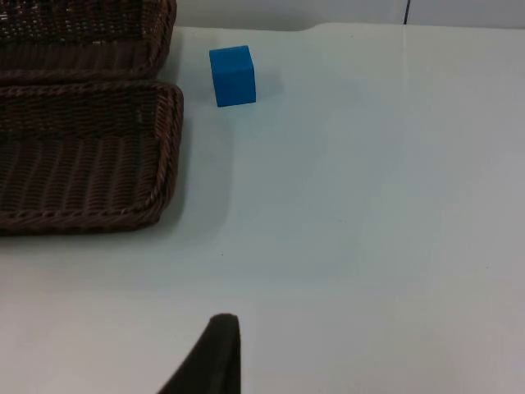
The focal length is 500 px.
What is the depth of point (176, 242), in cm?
48.5
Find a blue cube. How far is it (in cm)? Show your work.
Location: (232, 75)
Edge pixels: (229, 48), (237, 104)
Apparent size = sqrt((237 - 229)^2 + (104 - 48)^2) = 57 px
Actual size: about 6.6 cm
Depth = focal length * actual size / apparent size = 500 * 6.6 / 57 = 57.9 cm
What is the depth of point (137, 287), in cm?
45.3
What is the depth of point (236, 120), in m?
0.601
